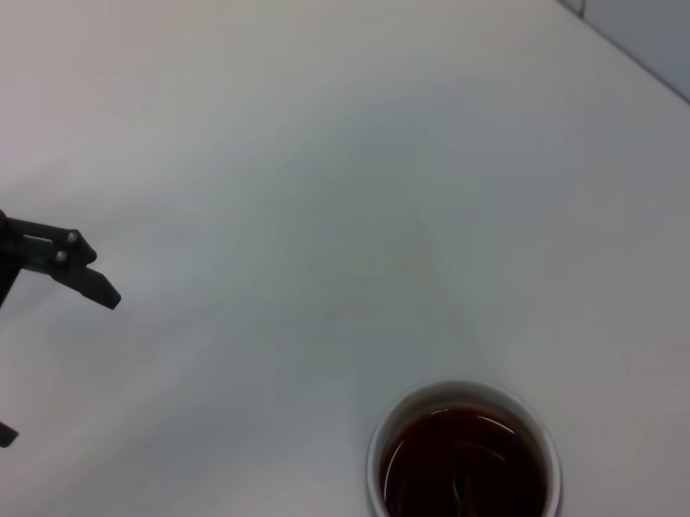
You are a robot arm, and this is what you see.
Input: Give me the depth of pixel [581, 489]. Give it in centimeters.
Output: about 34.2 centimeters
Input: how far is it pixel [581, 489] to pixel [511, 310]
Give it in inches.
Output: about 4.1 inches
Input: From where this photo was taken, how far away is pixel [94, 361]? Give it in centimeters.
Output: about 41.8 centimeters
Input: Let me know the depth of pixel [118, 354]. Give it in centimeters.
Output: about 41.8 centimeters
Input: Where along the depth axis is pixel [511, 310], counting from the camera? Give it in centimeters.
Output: about 39.1 centimeters
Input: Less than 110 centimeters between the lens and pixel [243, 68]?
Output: yes
